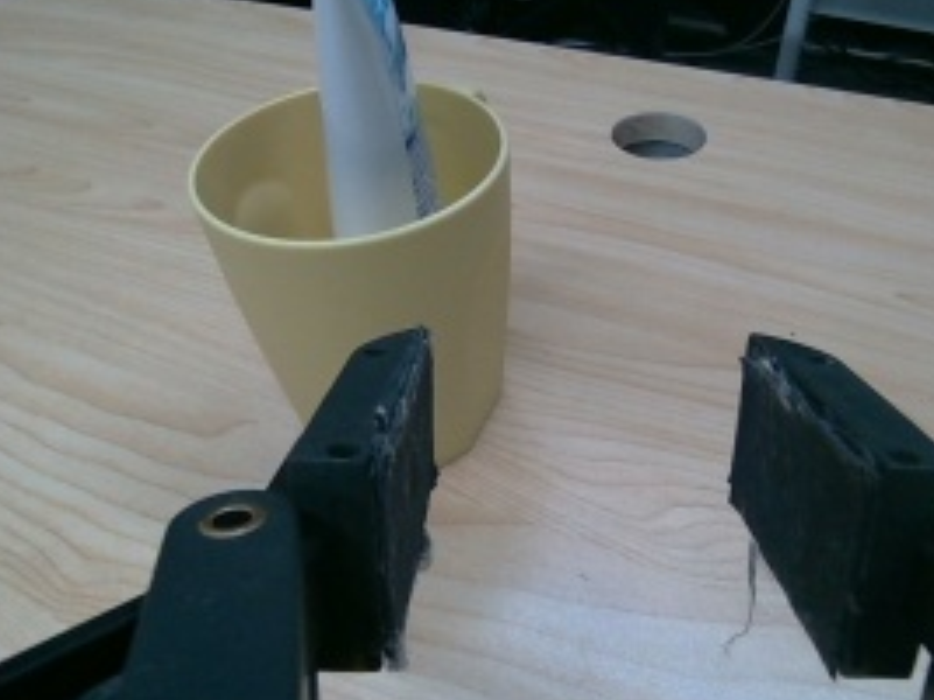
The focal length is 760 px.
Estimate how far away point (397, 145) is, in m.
0.189
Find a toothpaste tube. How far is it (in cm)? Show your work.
Location: (383, 180)
Edges: (320, 94), (414, 85)
Apparent size = sqrt((414 - 320)^2 + (94 - 85)^2) = 94 px
Actual size ≈ 2.3 cm
Depth = focal length * actual size / apparent size = 760 * 2.3 / 94 = 18.6 cm
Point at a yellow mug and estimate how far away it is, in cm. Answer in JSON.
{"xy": [327, 288], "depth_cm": 18.5}
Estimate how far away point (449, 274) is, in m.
0.196
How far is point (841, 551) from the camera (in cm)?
7.9
